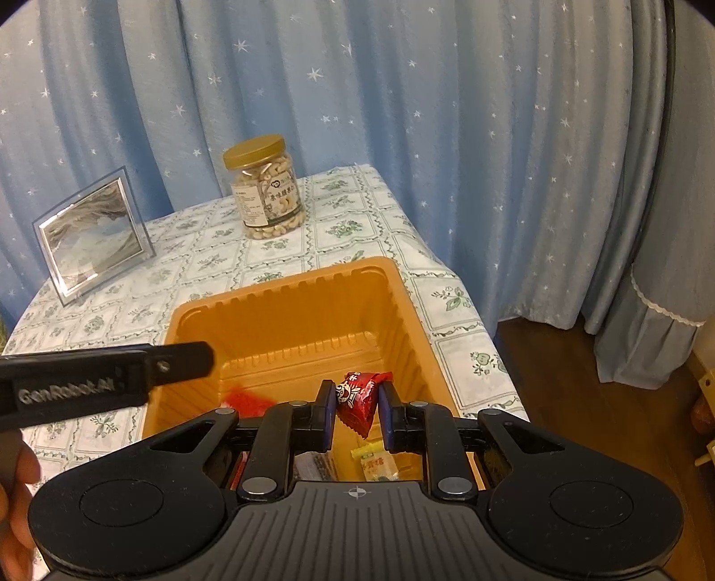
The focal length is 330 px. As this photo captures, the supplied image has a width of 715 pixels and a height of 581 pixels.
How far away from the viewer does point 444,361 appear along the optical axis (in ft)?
0.937

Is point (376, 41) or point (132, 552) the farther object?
point (376, 41)

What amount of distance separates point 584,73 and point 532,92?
8.76 inches

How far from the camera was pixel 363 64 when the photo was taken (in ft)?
1.797

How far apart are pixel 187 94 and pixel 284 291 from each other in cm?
55.3

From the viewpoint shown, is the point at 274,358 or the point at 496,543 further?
the point at 274,358

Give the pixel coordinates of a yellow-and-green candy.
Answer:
[374, 465]

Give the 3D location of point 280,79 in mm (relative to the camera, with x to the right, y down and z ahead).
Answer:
(-163, -492, 579)

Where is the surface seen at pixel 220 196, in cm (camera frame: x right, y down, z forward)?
(-30.4, -25.3, 67.8)

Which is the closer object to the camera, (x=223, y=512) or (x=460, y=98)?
(x=223, y=512)

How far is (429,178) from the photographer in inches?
31.37

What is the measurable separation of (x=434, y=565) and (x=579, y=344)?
1.422m

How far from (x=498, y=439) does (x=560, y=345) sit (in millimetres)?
1344

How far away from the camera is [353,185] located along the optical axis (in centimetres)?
58.4

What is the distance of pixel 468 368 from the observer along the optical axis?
10.84 inches

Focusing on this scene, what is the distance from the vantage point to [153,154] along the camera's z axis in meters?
0.573

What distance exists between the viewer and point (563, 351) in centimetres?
113.4

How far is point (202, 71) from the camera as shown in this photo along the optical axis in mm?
491
